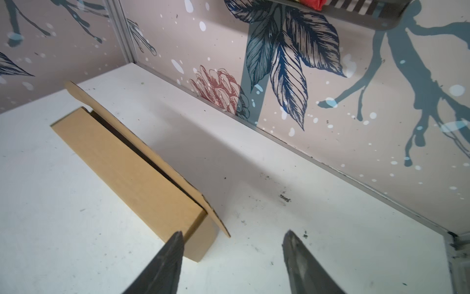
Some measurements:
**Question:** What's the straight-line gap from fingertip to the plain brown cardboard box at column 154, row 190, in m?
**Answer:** Approximately 0.15 metres.

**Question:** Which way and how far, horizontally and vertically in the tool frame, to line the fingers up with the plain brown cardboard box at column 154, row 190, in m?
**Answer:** Left by 0.10 metres, down by 0.05 metres.

